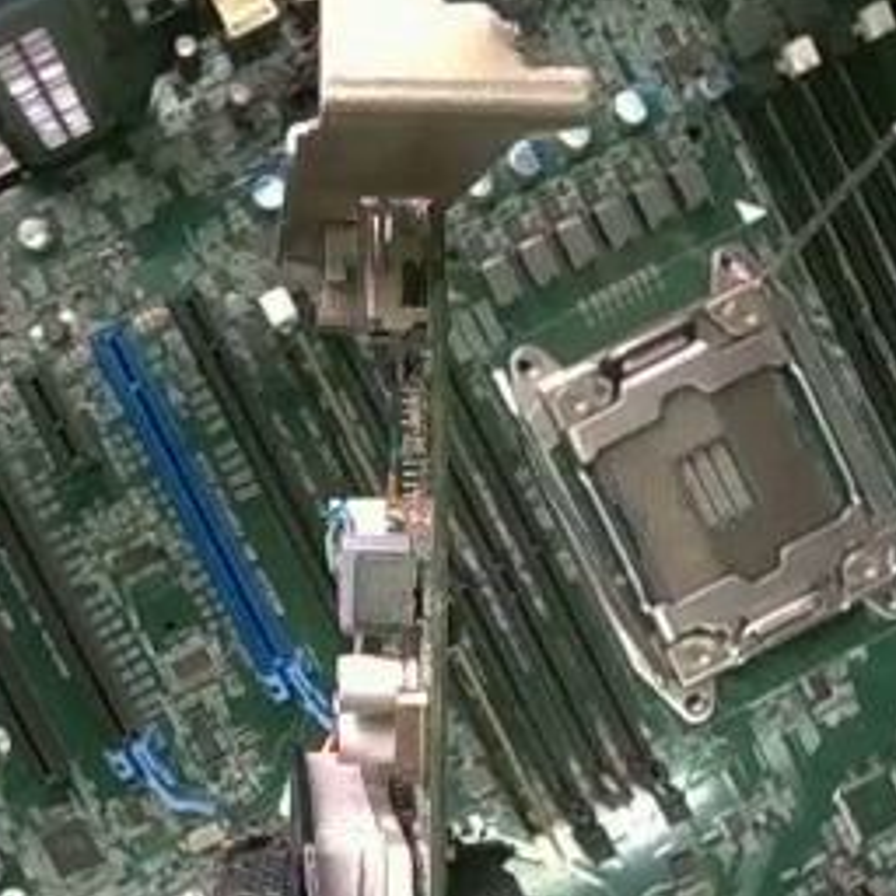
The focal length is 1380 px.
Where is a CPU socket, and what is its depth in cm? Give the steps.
Pixel: (722, 491)
Edges: (642, 334), (792, 634)
Apparent size = √((792 - 642)² + (634 - 334)²) = 335 px
True size ≈ 8.3 cm
Depth = focal length · true size / apparent size = 1380 · 8.3 / 335 = 34.2 cm
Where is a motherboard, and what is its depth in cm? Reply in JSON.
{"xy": [61, 442], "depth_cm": 32.5}
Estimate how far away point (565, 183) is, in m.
0.335
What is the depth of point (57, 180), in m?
0.333
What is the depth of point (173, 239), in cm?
33.3
